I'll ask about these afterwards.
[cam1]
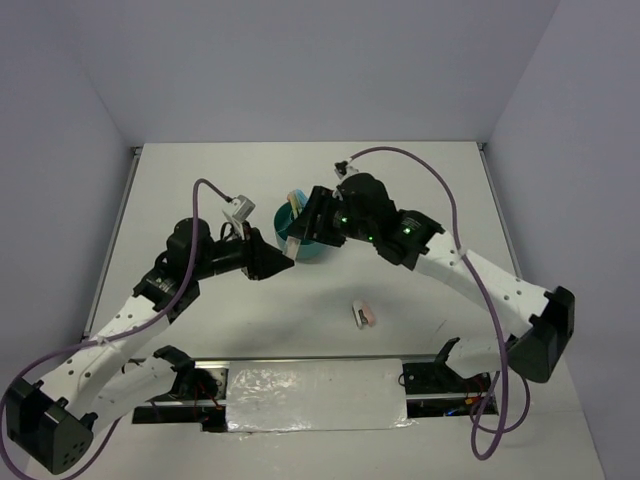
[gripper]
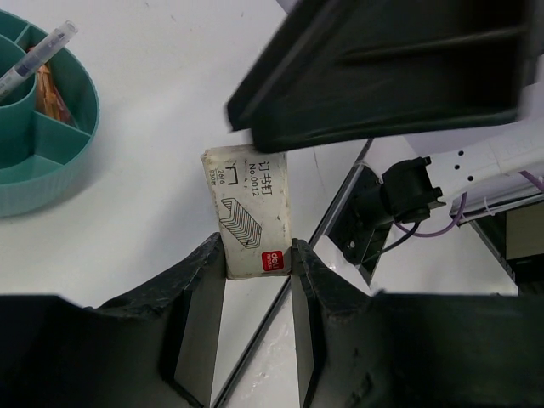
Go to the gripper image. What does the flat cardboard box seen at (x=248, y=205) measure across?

2.8 cm

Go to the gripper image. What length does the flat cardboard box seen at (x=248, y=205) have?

5.4 cm

